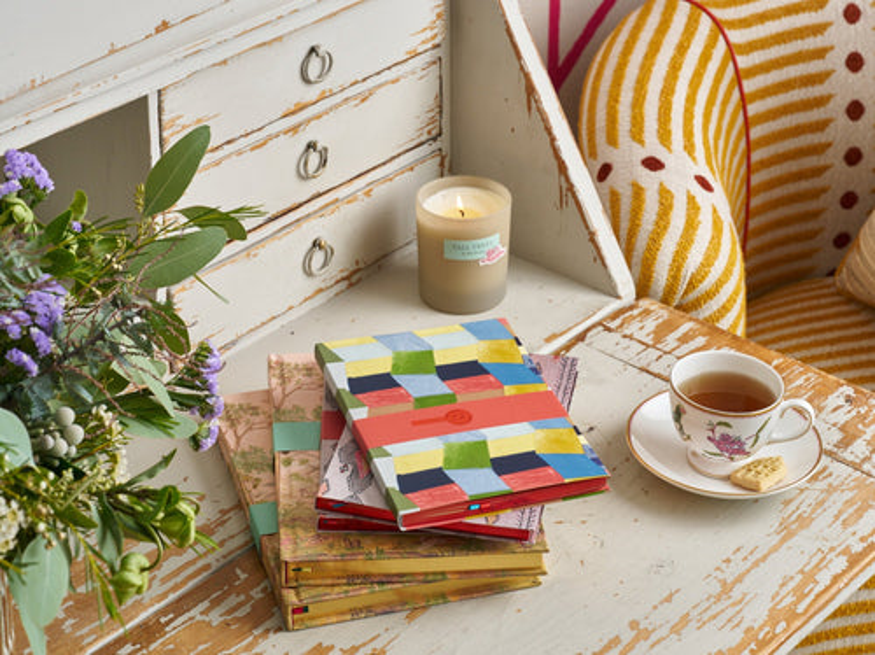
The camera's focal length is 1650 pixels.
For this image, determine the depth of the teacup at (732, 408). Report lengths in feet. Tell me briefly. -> About 4.0 feet.
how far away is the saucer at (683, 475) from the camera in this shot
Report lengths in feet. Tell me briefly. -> Somewhere near 4.0 feet.
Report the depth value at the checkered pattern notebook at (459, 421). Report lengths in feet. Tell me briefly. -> Approximately 3.9 feet.
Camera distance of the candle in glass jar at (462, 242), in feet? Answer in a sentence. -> It's 4.5 feet away.
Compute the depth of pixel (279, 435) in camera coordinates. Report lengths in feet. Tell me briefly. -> 4.0 feet from the camera.
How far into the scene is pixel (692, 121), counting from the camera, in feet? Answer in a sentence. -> Pixel (692, 121) sits about 5.3 feet away.
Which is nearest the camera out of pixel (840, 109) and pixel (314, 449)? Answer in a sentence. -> It looks like pixel (314, 449) is nearer.
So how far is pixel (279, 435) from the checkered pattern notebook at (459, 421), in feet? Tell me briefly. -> Around 0.4 feet.
